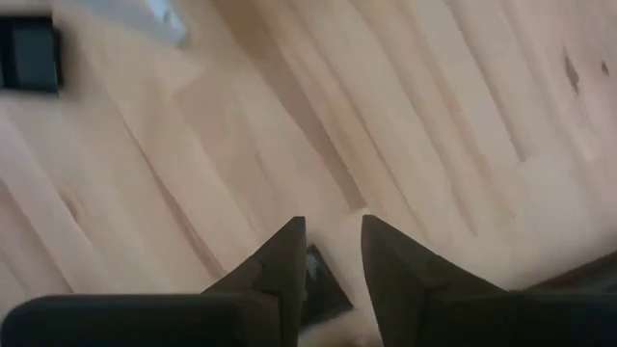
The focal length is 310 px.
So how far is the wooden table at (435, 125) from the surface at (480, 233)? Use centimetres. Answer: 8.9 cm
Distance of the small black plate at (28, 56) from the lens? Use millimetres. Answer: 241 mm
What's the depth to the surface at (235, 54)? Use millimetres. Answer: 234 mm
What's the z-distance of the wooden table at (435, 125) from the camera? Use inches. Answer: 8.9 in
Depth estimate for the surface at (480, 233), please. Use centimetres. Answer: 23.5 cm
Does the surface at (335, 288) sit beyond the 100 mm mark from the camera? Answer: Yes
